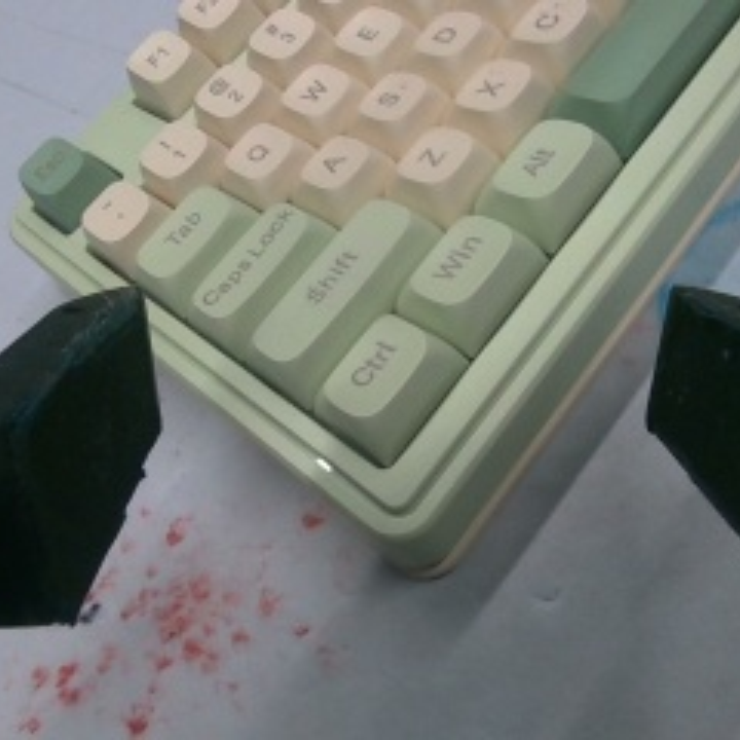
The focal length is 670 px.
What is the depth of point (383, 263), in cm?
11.8
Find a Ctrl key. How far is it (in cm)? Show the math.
Position in the image: (386, 390)
Opposite edges: (346, 440), (426, 335)
Size in the image = √((426 - 346)² + (440 - 335)²) = 132 px
True size ≈ 2.2 cm
Depth = focal length × true size / size in the image = 670 × 2.2 / 132 = 11.2 cm
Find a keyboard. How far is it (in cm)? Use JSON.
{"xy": [396, 189], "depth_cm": 12.8}
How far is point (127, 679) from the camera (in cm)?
13.1
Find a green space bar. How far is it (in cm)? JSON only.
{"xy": [627, 84], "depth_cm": 11.8}
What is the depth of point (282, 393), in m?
0.121
